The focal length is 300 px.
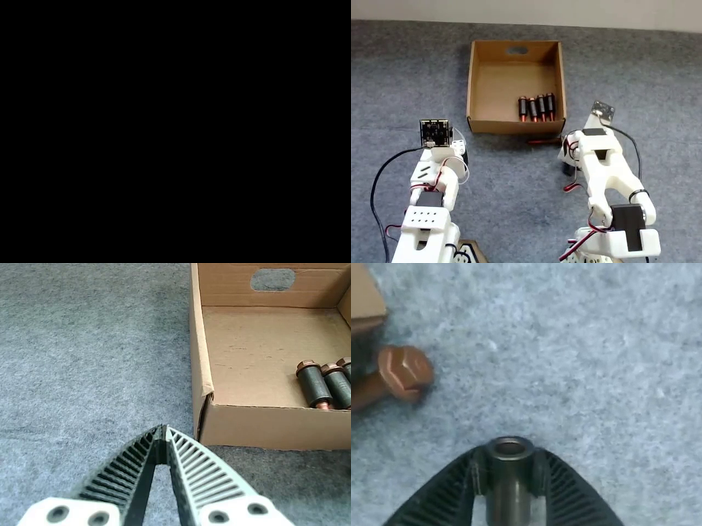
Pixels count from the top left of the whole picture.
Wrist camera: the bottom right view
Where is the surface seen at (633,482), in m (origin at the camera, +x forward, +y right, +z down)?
(0.121, 0.043, 0.035)

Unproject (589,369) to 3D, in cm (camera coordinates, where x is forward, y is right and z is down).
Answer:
(11.0, 2.3, -0.9)

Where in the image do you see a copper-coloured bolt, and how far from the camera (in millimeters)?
(371, 389), 110 millimeters

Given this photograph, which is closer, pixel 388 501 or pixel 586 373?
pixel 586 373

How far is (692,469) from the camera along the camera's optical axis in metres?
0.116

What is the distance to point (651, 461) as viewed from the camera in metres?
0.117

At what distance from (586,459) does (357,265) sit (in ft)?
0.354

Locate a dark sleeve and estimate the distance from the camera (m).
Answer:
[508,491], 0.110 m

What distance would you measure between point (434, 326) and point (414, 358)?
0.014 m

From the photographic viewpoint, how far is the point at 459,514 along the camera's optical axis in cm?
8.9

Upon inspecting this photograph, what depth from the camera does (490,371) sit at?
0.375ft

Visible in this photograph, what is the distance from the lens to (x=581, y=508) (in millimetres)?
89

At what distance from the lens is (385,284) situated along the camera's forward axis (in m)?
0.110

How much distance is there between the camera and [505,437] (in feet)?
0.391

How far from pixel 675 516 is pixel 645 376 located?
62 millimetres

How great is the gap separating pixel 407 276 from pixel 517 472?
7.8 centimetres

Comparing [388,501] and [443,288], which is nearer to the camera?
[443,288]

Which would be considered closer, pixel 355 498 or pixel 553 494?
pixel 553 494

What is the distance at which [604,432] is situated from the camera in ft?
0.381
